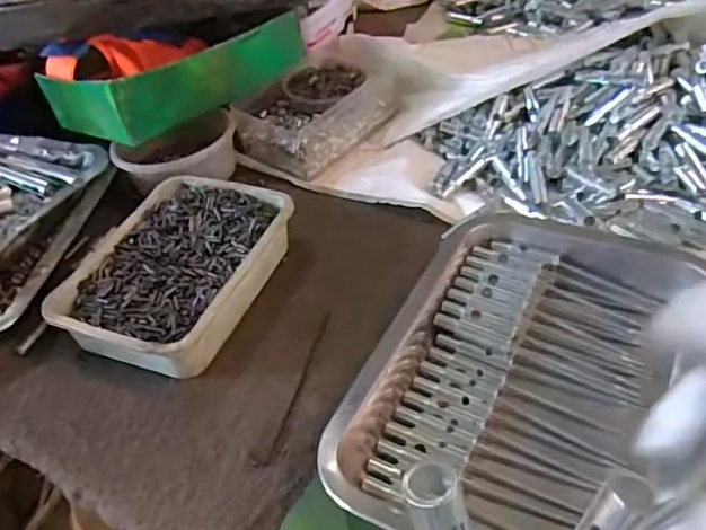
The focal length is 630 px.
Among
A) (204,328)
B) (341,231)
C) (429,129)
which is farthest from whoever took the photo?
(429,129)

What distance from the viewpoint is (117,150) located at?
22.67 inches

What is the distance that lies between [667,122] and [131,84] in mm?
454

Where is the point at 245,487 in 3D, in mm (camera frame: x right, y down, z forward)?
(-63, 131, 369)

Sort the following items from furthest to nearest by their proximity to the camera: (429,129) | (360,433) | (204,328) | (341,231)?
(429,129) > (341,231) > (204,328) > (360,433)

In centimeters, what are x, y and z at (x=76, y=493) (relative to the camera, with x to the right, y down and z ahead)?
(-16.9, 13.9, 38.1)

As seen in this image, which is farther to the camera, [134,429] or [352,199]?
[352,199]

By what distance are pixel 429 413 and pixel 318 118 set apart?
0.324 metres

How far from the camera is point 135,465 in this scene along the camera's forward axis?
1.263ft

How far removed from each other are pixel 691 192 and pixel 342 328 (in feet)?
0.986

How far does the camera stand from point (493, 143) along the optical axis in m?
0.559

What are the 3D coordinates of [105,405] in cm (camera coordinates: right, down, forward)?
(-16.6, 9.4, 42.1)

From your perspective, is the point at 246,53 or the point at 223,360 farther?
the point at 246,53

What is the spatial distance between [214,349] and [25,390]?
13.2 cm

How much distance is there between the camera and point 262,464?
15.00 inches

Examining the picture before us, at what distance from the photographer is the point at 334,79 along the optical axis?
61.4 cm

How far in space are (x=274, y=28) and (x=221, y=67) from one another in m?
0.075

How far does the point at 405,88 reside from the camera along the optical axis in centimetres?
62.9

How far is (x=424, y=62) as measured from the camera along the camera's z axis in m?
0.603

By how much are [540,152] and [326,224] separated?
0.193 m

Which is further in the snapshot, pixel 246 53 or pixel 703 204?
pixel 246 53

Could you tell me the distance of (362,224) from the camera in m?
0.534

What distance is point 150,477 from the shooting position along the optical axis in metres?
0.378
